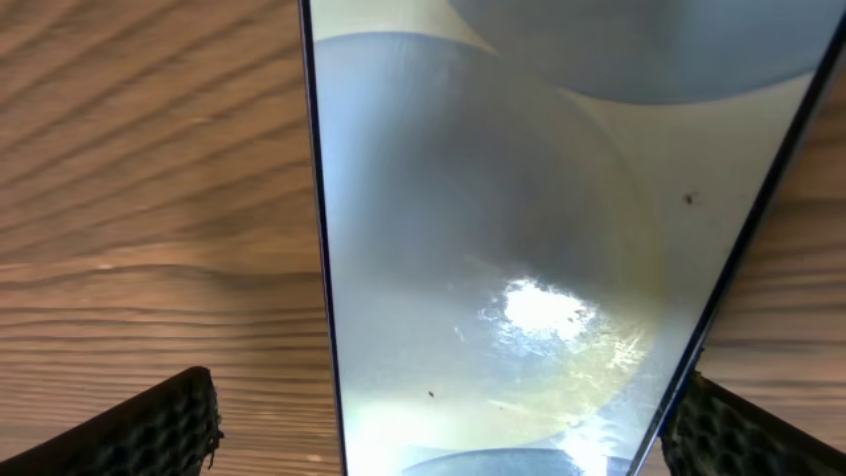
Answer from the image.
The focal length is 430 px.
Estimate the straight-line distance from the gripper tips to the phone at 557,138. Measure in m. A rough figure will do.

approximately 0.06 meters

